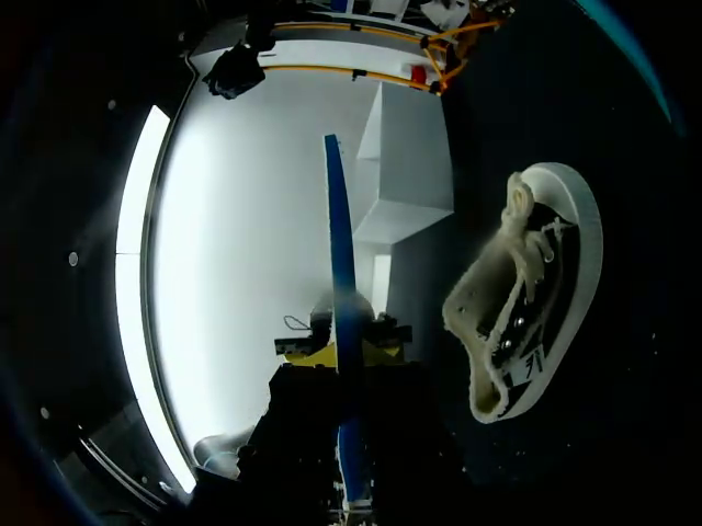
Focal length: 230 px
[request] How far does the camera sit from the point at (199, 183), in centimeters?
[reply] The estimated depth of the point at (199, 183) from the camera is 135.5 cm.
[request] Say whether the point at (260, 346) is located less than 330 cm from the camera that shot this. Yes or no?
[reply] yes
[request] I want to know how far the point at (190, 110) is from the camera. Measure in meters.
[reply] In camera coordinates, the point at (190, 110) has a depth of 1.343 m.
